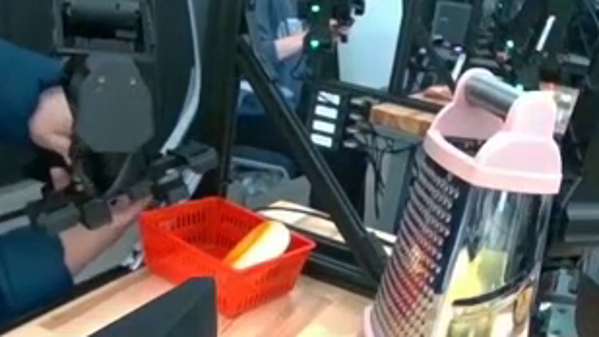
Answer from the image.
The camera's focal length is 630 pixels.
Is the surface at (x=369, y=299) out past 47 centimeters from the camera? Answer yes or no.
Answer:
Yes
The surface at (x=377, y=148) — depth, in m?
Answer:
1.871 meters
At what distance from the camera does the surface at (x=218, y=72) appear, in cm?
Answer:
69.4 centimeters
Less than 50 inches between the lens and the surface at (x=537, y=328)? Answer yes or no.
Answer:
Yes
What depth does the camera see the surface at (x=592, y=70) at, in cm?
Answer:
52.6 centimeters
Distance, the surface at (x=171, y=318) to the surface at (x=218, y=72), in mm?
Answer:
624 millimeters
